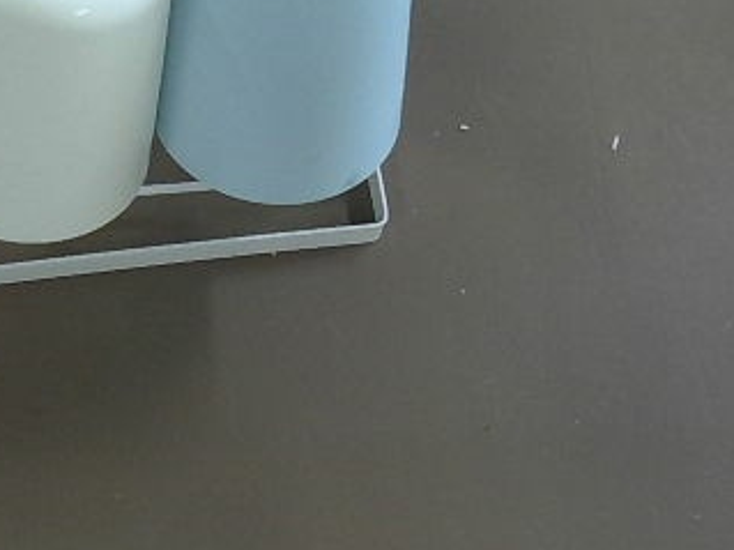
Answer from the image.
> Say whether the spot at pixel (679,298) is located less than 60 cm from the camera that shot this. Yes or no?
yes
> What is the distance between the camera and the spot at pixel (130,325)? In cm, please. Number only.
37.9
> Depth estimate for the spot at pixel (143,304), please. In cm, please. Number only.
38.2
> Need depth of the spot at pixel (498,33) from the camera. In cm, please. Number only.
45.1
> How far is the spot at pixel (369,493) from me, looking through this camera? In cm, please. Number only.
37.2
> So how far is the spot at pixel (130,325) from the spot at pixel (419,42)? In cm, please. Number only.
16.7
